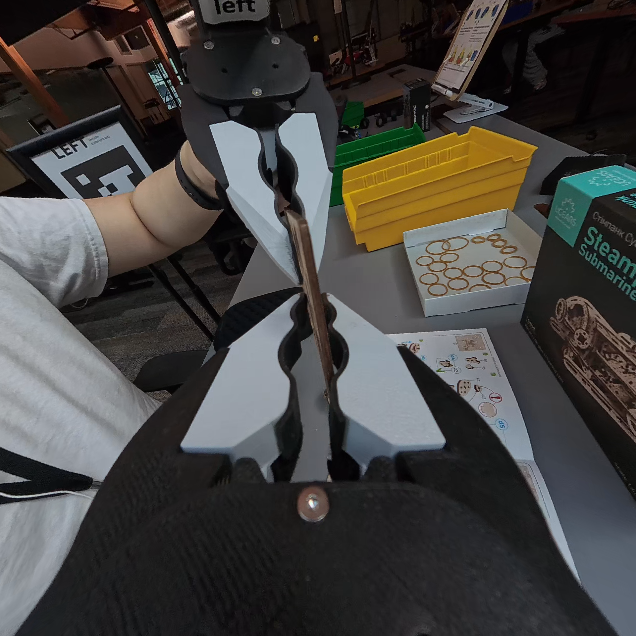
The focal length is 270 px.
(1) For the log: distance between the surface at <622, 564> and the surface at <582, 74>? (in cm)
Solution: 483.7
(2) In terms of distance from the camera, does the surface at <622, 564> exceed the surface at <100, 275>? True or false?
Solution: false
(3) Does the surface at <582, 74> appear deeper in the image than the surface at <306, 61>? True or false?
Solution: true
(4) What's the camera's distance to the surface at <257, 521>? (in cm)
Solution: 4.8
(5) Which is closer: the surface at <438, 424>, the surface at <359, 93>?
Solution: surface at <438, 424>
